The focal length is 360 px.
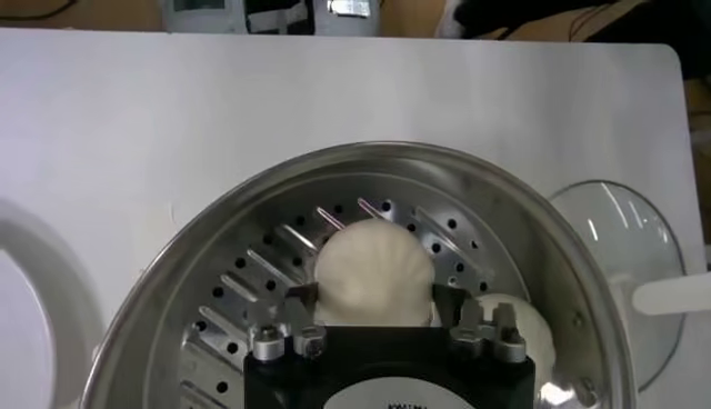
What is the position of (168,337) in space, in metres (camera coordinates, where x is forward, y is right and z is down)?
(0.215, -0.114, 0.078)

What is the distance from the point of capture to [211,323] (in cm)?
22.9

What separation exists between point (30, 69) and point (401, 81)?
37.3cm

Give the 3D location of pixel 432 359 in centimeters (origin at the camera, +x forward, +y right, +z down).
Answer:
(14.9, 3.0, 6.3)

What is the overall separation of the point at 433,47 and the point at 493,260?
0.288 meters

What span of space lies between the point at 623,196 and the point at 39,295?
2.227ft

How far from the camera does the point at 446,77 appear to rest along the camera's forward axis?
0.449 metres

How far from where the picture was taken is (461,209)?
0.910 ft

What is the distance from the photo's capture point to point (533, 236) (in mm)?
244

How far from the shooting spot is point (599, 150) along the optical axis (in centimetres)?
50.0

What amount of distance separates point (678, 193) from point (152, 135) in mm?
697

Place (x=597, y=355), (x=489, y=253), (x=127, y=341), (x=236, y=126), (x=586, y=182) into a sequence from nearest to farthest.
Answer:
(x=127, y=341) < (x=597, y=355) < (x=489, y=253) < (x=236, y=126) < (x=586, y=182)

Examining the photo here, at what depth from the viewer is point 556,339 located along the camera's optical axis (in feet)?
0.872

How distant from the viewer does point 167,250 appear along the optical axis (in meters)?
0.168

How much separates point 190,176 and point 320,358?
0.288 m

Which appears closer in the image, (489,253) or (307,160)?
(307,160)

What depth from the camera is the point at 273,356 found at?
14.6 cm

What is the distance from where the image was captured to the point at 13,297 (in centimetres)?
31.1

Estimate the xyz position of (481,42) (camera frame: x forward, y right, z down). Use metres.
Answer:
(0.464, 0.156, -0.209)

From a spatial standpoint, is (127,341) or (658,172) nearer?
(127,341)

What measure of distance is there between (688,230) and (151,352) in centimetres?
68.3

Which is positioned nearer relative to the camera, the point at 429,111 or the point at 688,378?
the point at 429,111

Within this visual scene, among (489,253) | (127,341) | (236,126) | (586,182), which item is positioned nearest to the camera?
(127,341)
